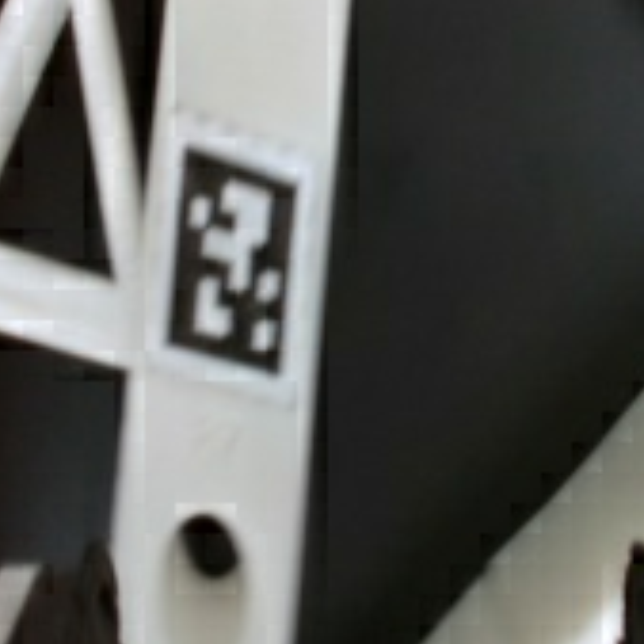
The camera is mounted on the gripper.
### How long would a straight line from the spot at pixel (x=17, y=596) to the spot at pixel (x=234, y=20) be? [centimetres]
5.9

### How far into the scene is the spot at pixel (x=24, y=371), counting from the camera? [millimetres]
144

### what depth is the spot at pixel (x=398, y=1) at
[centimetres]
13.8

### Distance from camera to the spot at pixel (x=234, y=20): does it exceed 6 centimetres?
yes

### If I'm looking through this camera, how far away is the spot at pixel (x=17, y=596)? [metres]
0.076

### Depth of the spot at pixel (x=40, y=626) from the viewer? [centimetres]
7.3

